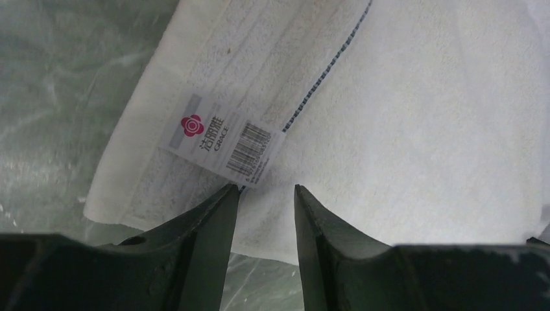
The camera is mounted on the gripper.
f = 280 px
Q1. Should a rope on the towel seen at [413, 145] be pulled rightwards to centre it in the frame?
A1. no

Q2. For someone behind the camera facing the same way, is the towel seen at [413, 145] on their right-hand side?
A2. yes

